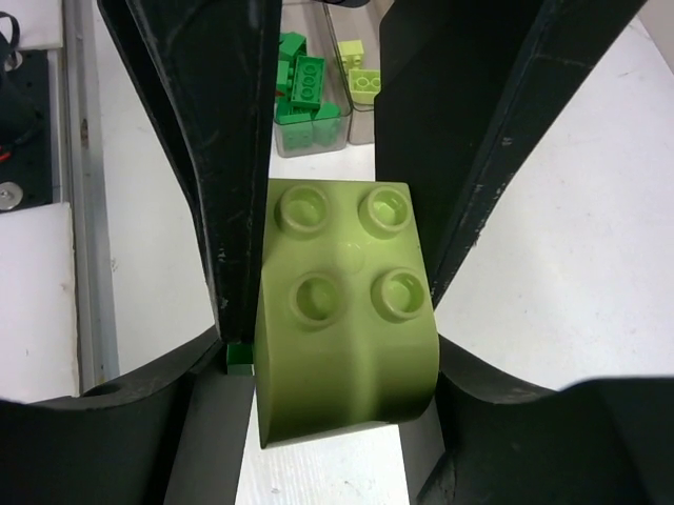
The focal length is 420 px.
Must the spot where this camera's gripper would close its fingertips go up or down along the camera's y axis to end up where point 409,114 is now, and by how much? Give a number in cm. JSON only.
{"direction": "up", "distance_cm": 5.2}

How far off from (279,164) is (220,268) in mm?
385

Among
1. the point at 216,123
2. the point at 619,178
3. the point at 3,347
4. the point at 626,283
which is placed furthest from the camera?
the point at 619,178

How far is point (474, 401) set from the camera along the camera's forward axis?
6.2cm

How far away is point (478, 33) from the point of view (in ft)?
0.232

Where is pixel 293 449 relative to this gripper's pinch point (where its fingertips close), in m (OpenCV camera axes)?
(-0.034, 0.147, 0.206)

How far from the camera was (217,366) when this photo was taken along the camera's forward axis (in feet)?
0.316

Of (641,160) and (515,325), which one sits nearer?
(515,325)

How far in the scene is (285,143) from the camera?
0.426 m

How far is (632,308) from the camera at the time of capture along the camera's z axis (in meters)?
0.416

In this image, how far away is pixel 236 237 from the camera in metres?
0.071

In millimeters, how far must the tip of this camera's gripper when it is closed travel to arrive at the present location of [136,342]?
294

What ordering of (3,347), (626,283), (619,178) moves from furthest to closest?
(619,178) → (626,283) → (3,347)

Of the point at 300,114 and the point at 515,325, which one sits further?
the point at 300,114

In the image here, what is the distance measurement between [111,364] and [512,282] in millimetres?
387

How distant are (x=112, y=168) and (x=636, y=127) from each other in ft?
1.964

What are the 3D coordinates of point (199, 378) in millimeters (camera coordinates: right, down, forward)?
(-28, 25, 84)

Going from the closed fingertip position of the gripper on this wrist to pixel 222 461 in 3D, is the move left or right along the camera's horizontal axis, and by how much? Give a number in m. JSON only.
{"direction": "left", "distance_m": 0.023}

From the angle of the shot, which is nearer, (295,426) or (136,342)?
(295,426)

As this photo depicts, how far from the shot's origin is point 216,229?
0.070 metres

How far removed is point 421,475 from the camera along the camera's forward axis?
0.289ft

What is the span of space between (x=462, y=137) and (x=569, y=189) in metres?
0.449

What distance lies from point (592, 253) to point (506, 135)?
43.6 cm

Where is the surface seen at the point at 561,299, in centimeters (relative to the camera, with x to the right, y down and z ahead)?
(22.3, 4.4, 41.4)

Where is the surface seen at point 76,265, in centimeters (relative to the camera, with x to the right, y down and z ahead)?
(-25.2, 1.0, 39.6)

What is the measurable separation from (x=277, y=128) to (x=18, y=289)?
0.286 m

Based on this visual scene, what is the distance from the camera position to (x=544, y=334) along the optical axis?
15.82 inches
